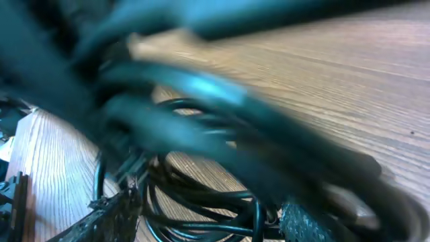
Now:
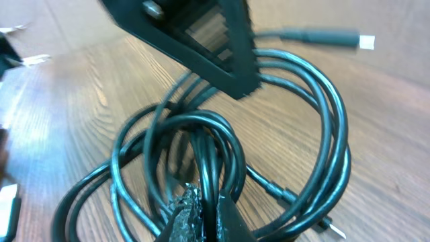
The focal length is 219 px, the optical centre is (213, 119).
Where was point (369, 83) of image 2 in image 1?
[362, 34]
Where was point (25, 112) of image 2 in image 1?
[42, 154]
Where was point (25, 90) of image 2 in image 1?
[38, 134]
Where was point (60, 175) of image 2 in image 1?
[83, 205]
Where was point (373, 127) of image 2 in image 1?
[374, 78]
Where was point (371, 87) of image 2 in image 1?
[365, 38]
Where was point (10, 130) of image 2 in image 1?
[32, 175]
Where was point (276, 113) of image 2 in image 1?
[273, 91]
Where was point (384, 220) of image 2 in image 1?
[404, 169]
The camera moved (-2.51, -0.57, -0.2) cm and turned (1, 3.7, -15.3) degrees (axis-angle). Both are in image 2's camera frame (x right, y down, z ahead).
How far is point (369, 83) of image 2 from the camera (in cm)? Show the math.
Match in image 1: (362, 34)
Lens distortion: small
Without the rotation = (362, 34) rotated by (-1, -3.7, 15.3) degrees = (357, 80)
Disparity in x = 357 - 369 = -12 px
Pixels from centre = 357 - 213 = 144 px
Depth = (focal length * move right - pixels from centre * move ahead) / disparity = (219 * (-2.51) - 144 * (-0.2)) / (-12) = (-549.69 - (-28.8)) / (-12) = -520.89 / (-12) = 43.4 cm
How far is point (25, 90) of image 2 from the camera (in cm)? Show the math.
Match in image 1: (38, 134)
Lens distortion: small
Without the rotation = (38, 134) rotated by (-1, -3.7, 15.3) degrees = (16, 87)
Disparity in x = 16 - 25 = -9 px, too small to triangulate
Estimated depth: about 58.7 cm
